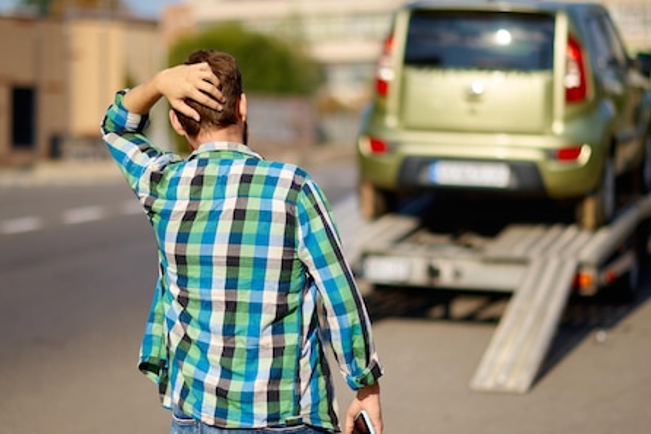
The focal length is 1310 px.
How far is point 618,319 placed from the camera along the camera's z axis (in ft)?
34.4

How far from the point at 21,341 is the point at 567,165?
425 centimetres

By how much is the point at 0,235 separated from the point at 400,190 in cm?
856

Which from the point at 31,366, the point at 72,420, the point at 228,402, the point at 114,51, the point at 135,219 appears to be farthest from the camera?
the point at 114,51

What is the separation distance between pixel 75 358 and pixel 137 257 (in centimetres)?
615

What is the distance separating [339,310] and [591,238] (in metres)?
6.93

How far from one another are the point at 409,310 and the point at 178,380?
784 cm

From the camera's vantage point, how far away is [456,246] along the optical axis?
32.7 ft

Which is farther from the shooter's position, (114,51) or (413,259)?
(114,51)

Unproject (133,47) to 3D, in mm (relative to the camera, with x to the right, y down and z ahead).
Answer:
(-8135, -7177, 55561)

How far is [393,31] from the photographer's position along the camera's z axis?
34.4ft

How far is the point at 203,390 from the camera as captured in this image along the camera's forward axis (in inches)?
122

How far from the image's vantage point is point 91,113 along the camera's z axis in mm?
52516

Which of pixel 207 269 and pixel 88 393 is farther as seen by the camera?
pixel 88 393

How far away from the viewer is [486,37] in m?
10.1

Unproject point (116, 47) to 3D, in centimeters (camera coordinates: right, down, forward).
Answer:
(-854, -690, 5343)

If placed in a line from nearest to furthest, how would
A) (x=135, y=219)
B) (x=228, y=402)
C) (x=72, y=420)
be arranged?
(x=228, y=402), (x=72, y=420), (x=135, y=219)

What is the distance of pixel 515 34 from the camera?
10.1 metres

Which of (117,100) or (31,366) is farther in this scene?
(31,366)

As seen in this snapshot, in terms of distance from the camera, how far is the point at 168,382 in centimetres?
331

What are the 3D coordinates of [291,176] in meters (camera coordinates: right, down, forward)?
(-0.08, -0.10, 3.08)

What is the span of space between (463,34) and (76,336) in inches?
148

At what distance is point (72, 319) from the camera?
10617 millimetres
